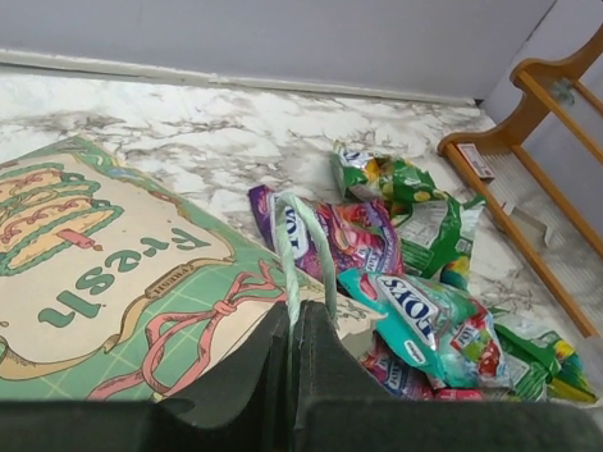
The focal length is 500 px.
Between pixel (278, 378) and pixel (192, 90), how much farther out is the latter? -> 22.0 in
